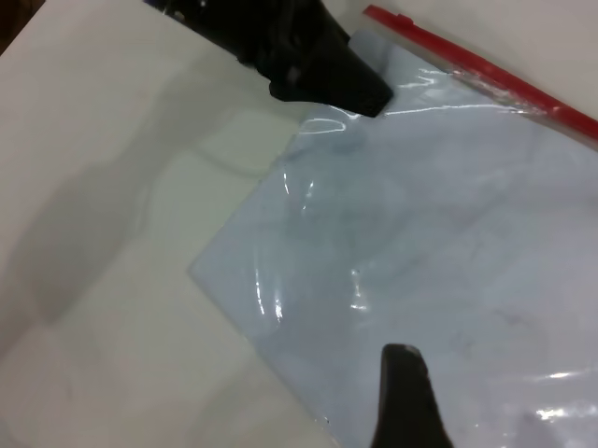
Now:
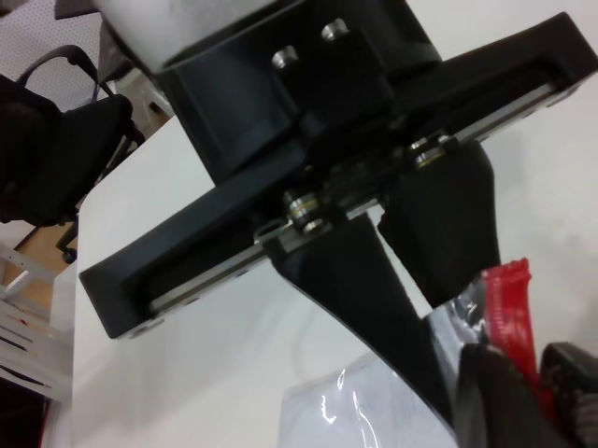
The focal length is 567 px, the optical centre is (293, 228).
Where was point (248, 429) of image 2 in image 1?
[162, 282]
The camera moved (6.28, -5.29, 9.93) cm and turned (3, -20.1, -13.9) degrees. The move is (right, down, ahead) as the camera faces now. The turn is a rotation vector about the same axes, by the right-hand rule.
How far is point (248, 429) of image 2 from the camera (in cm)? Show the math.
Match in image 1: (162, 282)
Lens distortion: small
With the camera's turn undone = (162, 282) rotated by (-3, 20.1, 13.9) degrees = (349, 302)
Parallax in y = 302 - 429 = -127 px
Pixels from centre = 302 - 228 = 74 px
Depth = (focal length * move down - pixels from centre * move ahead) / parallax = (567 * (-5.29) - 74 * 9.93) / (-127) = (-2999.43 - 734.82) / (-127) = -3734.25 / (-127) = 29.4 cm
